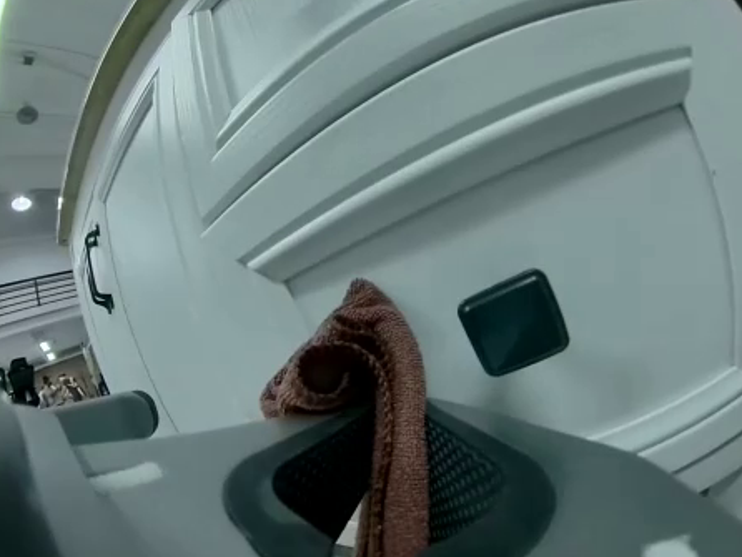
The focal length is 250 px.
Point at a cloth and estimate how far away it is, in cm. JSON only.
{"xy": [403, 433], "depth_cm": 8.3}
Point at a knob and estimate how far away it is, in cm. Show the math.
Pixel: (516, 323)
Opposite edges: (470, 345), (558, 304)
Span in pixels = √((558 - 470)² + (345 - 304)²) = 97 px
Actual span ≈ 3.2 cm
Depth = focal length · actual span / span in pixels = 250 · 3.2 / 97 = 8.2 cm
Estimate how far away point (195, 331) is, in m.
0.157
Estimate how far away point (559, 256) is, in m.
0.085
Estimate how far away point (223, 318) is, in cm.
13.7
